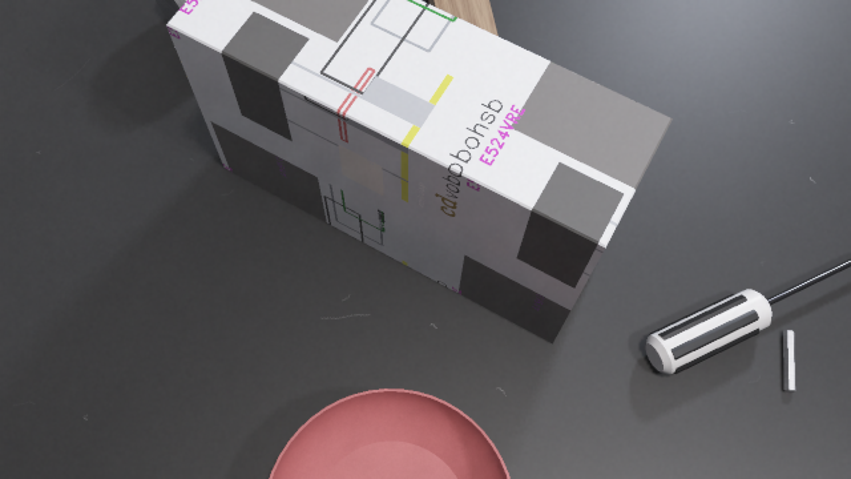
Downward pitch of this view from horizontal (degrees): 66
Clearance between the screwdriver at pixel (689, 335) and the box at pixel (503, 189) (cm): 4.0
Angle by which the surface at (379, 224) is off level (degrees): 90
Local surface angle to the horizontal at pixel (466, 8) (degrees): 0
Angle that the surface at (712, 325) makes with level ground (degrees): 8
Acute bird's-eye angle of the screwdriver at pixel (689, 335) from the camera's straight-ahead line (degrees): 62
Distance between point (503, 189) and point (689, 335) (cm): 14.7
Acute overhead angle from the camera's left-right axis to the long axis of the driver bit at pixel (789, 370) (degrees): 81
